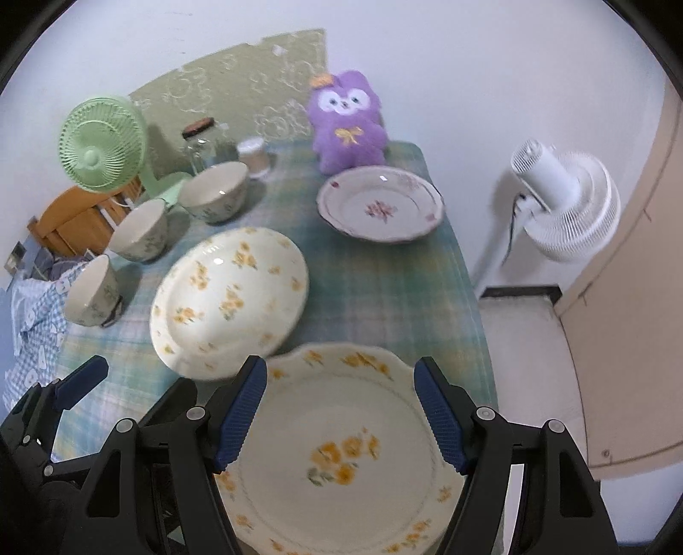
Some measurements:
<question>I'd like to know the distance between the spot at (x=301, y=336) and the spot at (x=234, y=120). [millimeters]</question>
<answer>Just about 526 mm.</answer>
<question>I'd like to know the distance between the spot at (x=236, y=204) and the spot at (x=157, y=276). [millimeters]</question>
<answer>Just about 175 mm.</answer>
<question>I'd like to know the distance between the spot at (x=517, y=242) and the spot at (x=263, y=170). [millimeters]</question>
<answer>Just about 858 mm.</answer>
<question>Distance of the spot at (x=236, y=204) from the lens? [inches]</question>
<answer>14.5 in from the camera.</answer>
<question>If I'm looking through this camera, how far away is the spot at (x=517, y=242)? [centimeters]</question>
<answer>78.3 cm.</answer>
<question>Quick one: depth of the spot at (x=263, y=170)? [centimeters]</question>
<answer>I'd estimate 46.5 cm.</answer>
